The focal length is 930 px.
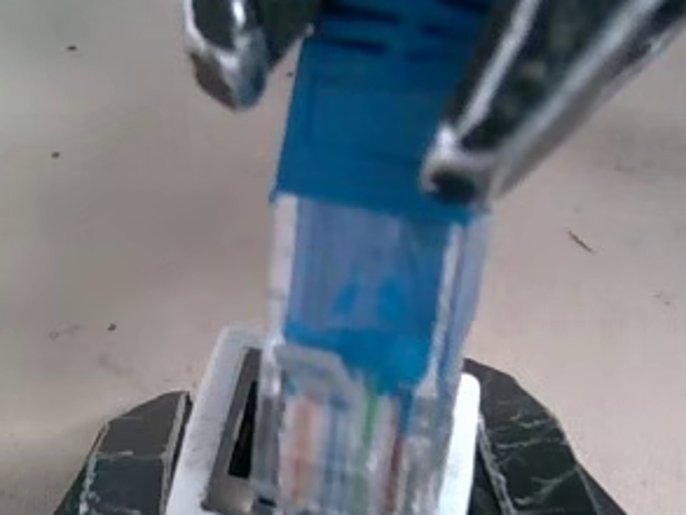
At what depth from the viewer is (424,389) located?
2.41 inches

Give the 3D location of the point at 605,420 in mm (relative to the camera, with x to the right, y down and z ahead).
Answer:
(29, 19, 108)

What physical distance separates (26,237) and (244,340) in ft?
0.16

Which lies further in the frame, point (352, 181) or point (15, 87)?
point (15, 87)

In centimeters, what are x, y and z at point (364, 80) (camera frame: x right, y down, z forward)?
(0.1, -1.1, 5.8)

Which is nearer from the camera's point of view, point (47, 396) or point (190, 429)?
point (190, 429)

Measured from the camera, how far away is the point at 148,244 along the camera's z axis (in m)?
0.12

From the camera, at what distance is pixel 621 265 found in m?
0.12

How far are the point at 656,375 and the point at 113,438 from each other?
66mm

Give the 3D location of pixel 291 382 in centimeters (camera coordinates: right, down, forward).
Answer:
(-0.3, 0.8, 6.1)

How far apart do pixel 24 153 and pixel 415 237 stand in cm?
8.0

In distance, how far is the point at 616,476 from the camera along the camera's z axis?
0.10m

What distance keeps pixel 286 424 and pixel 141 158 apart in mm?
71

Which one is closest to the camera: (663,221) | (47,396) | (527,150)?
(527,150)

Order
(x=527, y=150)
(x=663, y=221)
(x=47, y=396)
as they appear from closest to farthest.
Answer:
1. (x=527, y=150)
2. (x=47, y=396)
3. (x=663, y=221)

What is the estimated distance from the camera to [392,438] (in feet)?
0.20

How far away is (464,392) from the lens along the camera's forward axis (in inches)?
3.03

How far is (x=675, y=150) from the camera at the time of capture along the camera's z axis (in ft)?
0.45

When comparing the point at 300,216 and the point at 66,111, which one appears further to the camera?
the point at 66,111

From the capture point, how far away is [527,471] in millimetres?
73

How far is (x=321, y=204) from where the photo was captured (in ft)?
0.20

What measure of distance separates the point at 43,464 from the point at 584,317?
66 millimetres
